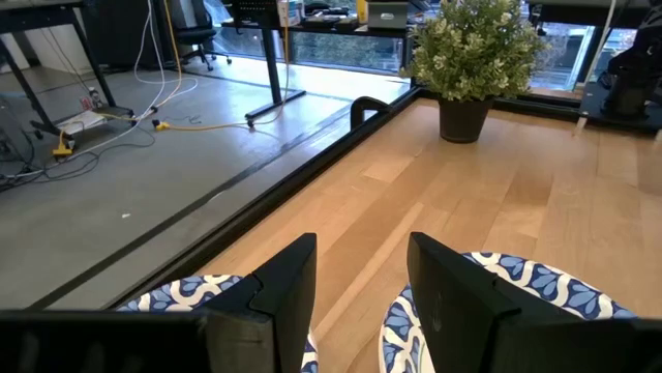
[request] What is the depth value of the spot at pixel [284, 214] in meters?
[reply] 0.42
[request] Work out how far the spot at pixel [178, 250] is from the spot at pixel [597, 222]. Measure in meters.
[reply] 1.64
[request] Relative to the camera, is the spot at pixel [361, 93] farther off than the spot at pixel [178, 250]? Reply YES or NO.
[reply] YES
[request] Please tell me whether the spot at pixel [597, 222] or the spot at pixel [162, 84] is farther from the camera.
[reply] spot at pixel [162, 84]
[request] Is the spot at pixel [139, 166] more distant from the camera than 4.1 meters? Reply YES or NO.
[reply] NO
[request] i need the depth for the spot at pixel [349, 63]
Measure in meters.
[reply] 3.65
